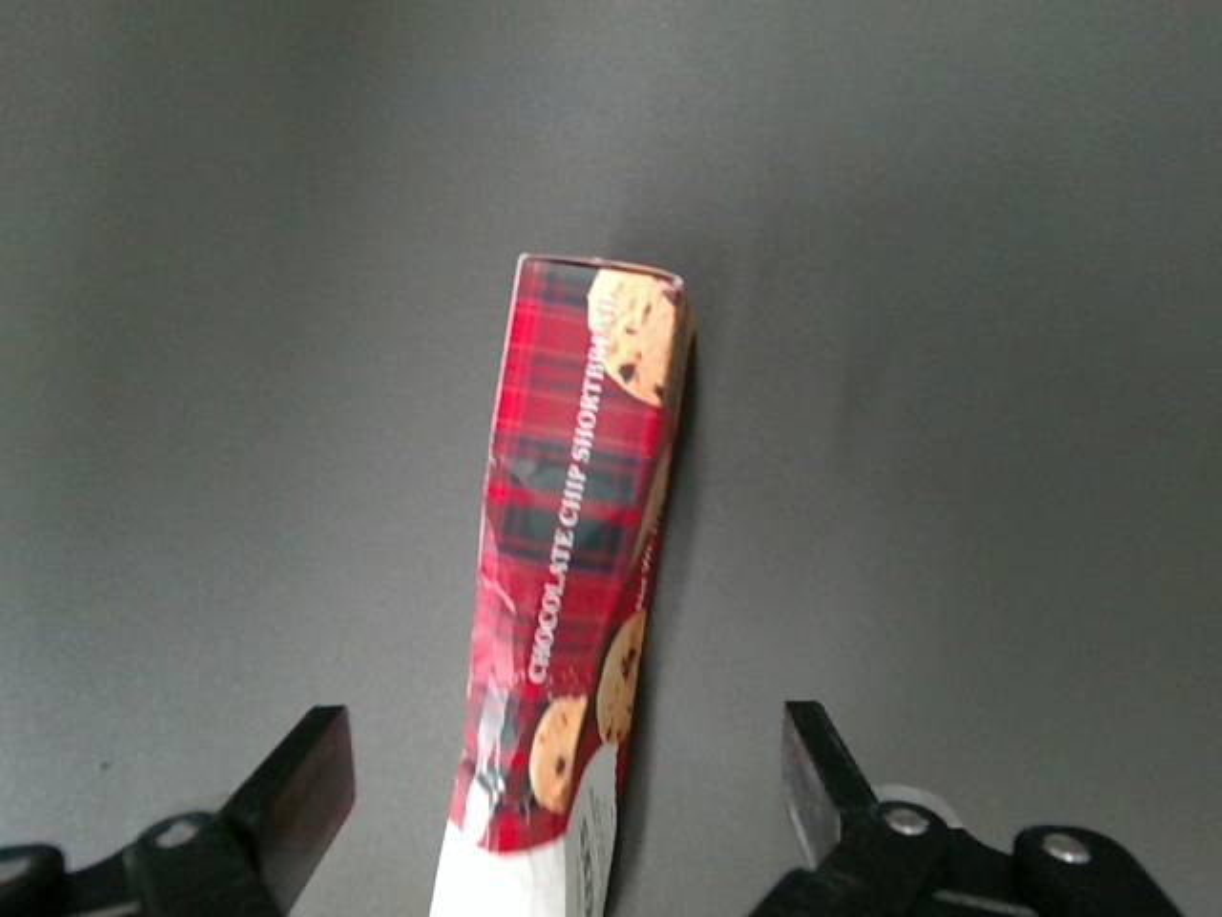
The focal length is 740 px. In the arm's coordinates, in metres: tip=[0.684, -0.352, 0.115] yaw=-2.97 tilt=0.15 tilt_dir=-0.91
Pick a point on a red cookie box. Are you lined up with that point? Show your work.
Red cookie box: at (573, 574)
Where the gripper would land: (571, 682)
Offset right in the picture ≈ 0.001 m
Offset up in the picture ≈ 0.026 m
Picture right, in the arm's axes = (cos(yaw), sin(yaw)) = (cos(-2.97), sin(-2.97)) = (-0.985, -0.171)
Picture up, in the arm's axes = (-sin(yaw), cos(yaw)) = (0.171, -0.985)
Move = offset right × picture right + offset up × picture up = 0.001 × (-0.985, -0.171) + 0.026 × (0.171, -0.985) = (0.003, -0.026) m
Goal = tip + move = (0.684, -0.352) + (0.003, -0.026) = (0.687, -0.378) m
Distance to move = √(0.003² + (-0.026)²) = 0.026 m
Lined up (within 0.02 m)? 0.026 ≥ 0.02, so no
